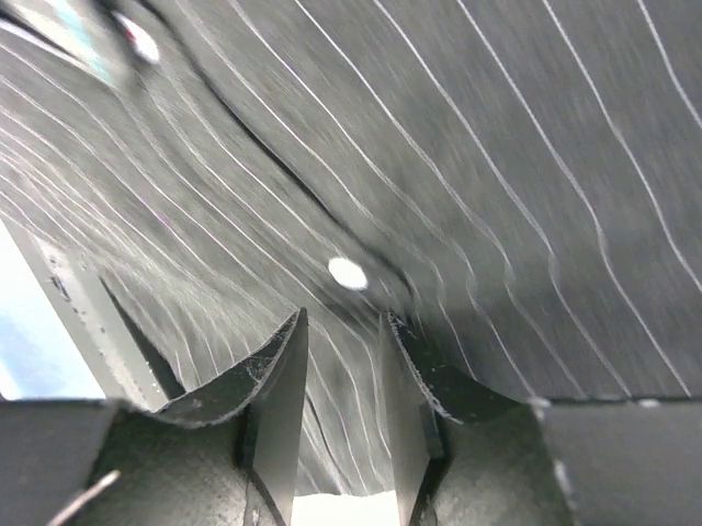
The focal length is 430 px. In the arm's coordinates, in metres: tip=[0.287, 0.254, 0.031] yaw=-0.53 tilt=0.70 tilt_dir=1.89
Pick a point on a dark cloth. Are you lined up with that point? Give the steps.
Dark cloth: at (500, 148)
Going straight down, the gripper lands at: (345, 321)
Offset right in the picture: about 0.046 m
Offset up in the picture: about 0.064 m
Picture right, in the arm's axes = (cos(yaw), sin(yaw)) = (cos(-0.53), sin(-0.53)) = (0.863, -0.506)
Picture up, in the arm's axes = (-sin(yaw), cos(yaw)) = (0.506, 0.863)
Move = offset right * picture right + offset up * picture up = 0.046 * (0.863, -0.506) + 0.064 * (0.506, 0.863) = (0.072, 0.032) m
Goal = tip + move = (0.287, 0.254) + (0.072, 0.032) = (0.359, 0.286) m
Distance to move = sqrt(0.072^2 + 0.032^2) = 0.079 m
Lined up (within 0.02 m)? 0.079 >= 0.02, so no
